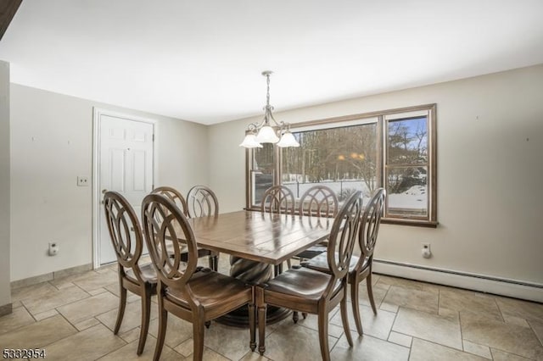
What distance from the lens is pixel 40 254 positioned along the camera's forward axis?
3.00m

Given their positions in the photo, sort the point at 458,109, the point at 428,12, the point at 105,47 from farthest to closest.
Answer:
the point at 458,109
the point at 105,47
the point at 428,12

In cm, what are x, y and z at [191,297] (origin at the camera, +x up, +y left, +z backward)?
(-64, 44, -143)

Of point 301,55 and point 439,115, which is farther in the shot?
point 439,115

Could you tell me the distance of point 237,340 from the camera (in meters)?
1.90

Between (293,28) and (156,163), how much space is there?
123 inches

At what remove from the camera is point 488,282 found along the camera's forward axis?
8.63ft

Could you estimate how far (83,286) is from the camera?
2.87 meters

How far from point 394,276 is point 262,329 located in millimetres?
2094

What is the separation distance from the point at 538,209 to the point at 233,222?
2858mm

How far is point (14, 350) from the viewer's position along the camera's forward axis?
5.85 feet

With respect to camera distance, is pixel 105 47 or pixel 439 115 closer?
pixel 105 47

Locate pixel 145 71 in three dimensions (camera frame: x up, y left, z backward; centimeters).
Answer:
(107, 123, -256)

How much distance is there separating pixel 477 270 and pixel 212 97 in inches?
140

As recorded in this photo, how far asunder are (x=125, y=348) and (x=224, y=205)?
303 centimetres

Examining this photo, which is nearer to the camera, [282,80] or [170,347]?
[170,347]

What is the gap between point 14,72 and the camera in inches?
100

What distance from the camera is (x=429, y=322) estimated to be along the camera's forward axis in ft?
6.95

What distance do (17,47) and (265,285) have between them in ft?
8.80

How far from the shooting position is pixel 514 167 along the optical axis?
2.53 meters

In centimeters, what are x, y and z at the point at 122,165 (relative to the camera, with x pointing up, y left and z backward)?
(21, 213, -373)

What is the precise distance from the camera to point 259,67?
8.15 ft

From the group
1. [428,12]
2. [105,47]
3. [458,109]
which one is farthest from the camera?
[458,109]
